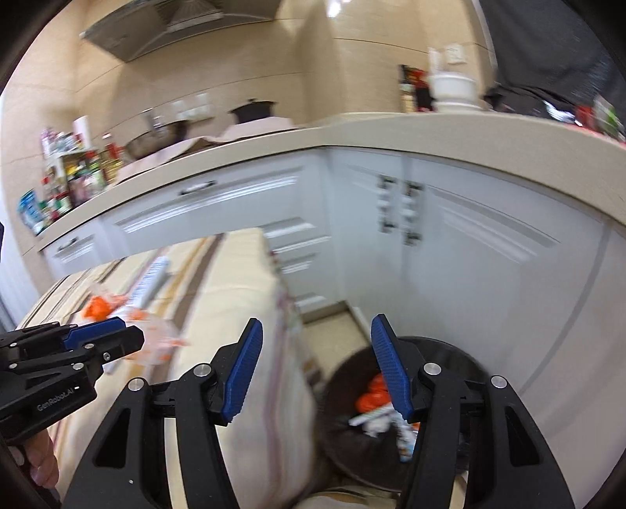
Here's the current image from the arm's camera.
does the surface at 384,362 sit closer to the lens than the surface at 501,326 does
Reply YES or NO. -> YES.
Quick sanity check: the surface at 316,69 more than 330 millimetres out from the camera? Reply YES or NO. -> YES.
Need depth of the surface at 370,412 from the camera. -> Somewhere near 362 millimetres.
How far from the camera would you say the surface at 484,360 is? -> 290 millimetres.
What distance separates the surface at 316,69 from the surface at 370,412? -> Around 1221 millimetres, point to point.
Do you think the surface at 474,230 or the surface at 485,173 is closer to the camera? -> I'd say the surface at 485,173.
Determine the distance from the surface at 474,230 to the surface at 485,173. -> They're about 83 millimetres apart.
